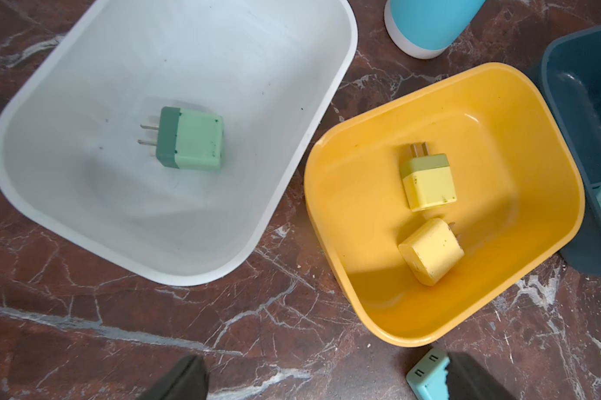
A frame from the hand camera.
Can you confirm the white box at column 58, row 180 lies to the right of the end effector?
no
Can you confirm the mint green plug lies to the right of the end effector?
no
Give the along-axis distance from the fingertip plane to the white box. A rough figure will do.
0.12 m.
Based on the hand-eye camera, up or down to aim at the mint green plug?
The answer is up.
Quick check: fingertips to the mint green plug, along the approach axis, how far? A rough figure will do.
Estimated 0.16 m.
